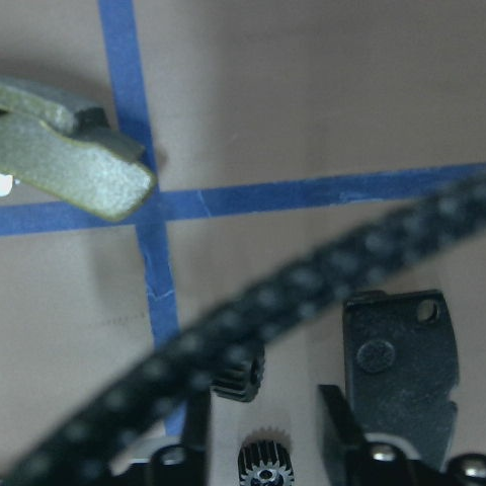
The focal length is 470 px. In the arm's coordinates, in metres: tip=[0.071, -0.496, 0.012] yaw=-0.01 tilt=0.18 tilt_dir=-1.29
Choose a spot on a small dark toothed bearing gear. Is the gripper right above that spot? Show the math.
Small dark toothed bearing gear: pixel (263, 461)
Spot straight below the gripper: (258, 387)
Offset right in the picture ≈ 0.001 m
Offset up in the picture ≈ -0.033 m
Picture right, in the arm's axes = (cos(yaw), sin(yaw)) = (cos(-0.01), sin(-0.01)) = (1.000, -0.010)
Picture up, in the arm's axes = (-sin(yaw), cos(yaw)) = (0.010, 1.000)
Move = offset right × picture right + offset up × picture up = 0.001 × (1.000, -0.010) + (-0.033) × (0.010, 1.000) = (0.001, -0.033) m
Goal = tip + move = (0.071, -0.496) + (0.001, -0.033) = (0.072, -0.529) m
Length of the move = √(0.001² + (-0.033)²) = 0.033 m
Lined up (within 0.02 m)? 0.033 ≥ 0.02, so no
